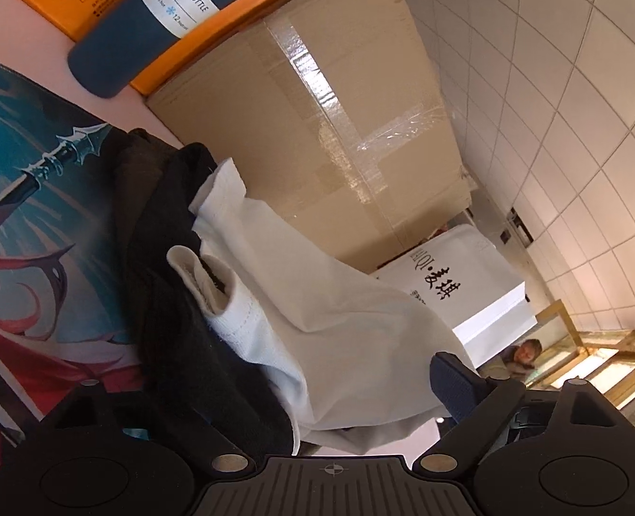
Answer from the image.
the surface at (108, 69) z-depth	21.9 cm
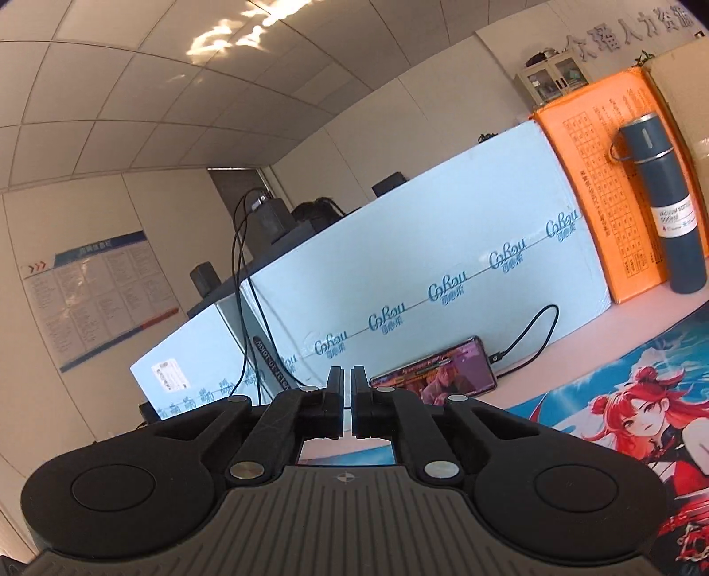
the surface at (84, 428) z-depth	146.6 cm
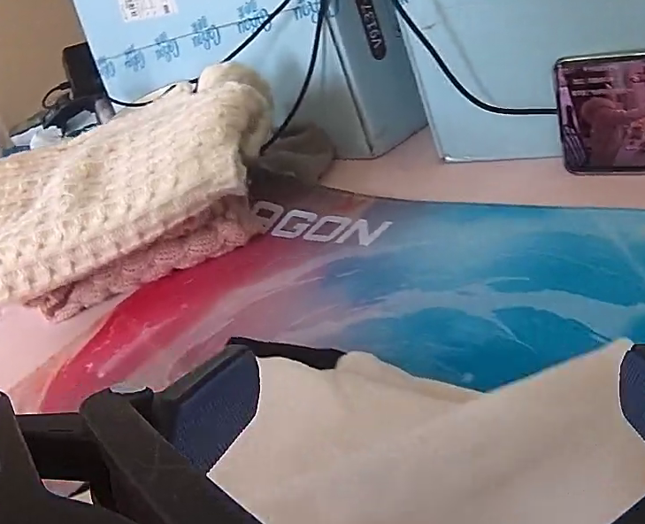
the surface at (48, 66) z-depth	209.3 cm
